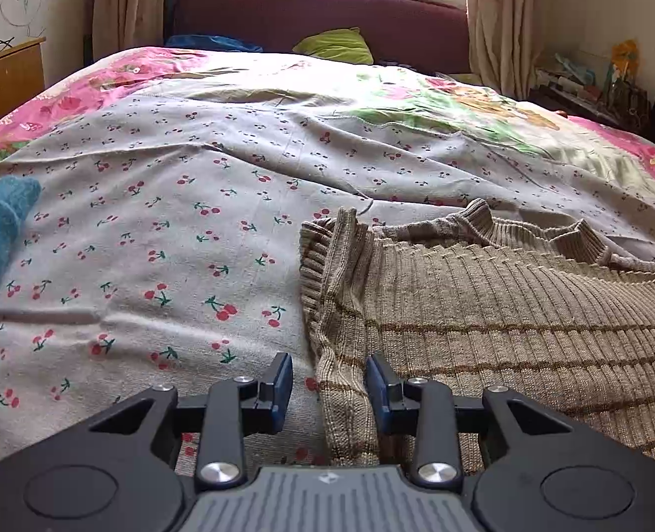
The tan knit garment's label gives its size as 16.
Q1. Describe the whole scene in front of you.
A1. My black gripper with two blue-tipped fingers is open at the bottom of the view, in front of a tan ribbed knit garment on a bed. The bed has a pale sheet printed with red cherries, with a colourful floral cover beyond it and part of a fuzzy blue item at the left edge. At the back are a green cushion, something shiny and blue, a dark maroon headboard or backrest, and beige curtains.

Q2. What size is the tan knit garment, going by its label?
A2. Its label says size 16.

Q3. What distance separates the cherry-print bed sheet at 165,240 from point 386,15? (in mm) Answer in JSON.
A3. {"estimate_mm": 1955}

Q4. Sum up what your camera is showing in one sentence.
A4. A tan ribbed knit garment with darker stripes lies on a bed covered with a cherry-print sheet, with my black gripper in the foreground.

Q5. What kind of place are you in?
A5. I'm in what looks like a bedroom, facing a bed.

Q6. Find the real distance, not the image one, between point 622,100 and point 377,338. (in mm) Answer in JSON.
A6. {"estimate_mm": 1614}

